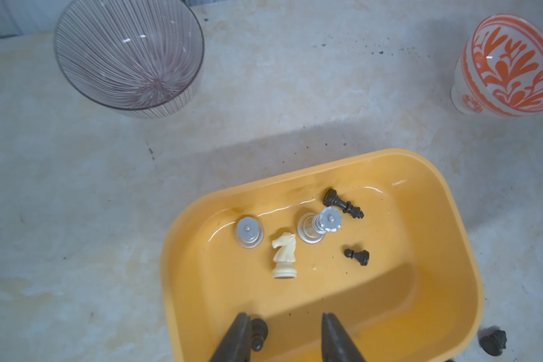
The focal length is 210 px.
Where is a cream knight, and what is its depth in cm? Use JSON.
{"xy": [284, 254], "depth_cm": 20.5}
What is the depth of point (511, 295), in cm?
24.7
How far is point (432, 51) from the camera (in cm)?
29.2
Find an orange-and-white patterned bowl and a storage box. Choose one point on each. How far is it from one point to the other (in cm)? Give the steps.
Orange-and-white patterned bowl: at (509, 65), depth ≈ 25.9 cm
Storage box: at (442, 228), depth ≈ 19.5 cm
Offset across the image ≈ 22.2 cm
Depth offset = 25.9 − 19.5 = 6.4 cm
Distance = √(offset across the image² + depth offset²) = √(22.2² + 6.4²) = 23.1 cm
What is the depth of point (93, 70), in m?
0.191
